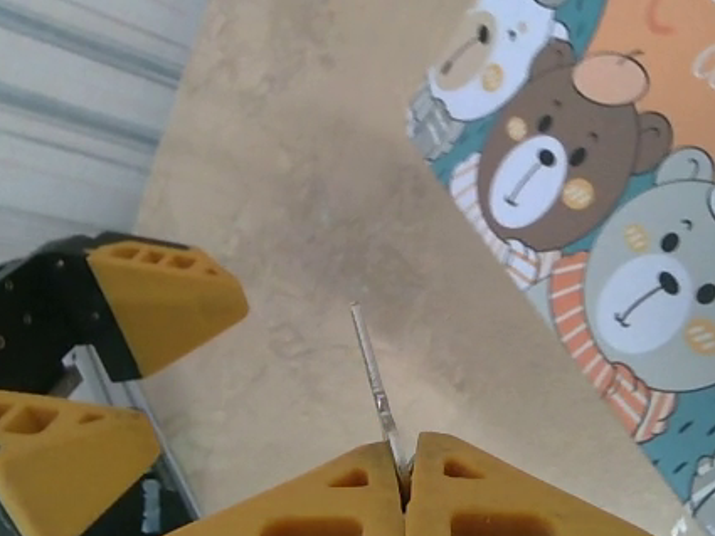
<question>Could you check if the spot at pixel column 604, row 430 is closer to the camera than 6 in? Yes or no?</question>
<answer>no</answer>
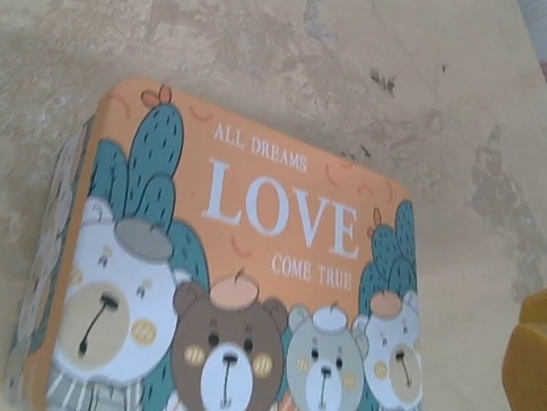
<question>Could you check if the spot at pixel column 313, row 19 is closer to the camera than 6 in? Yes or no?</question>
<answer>no</answer>
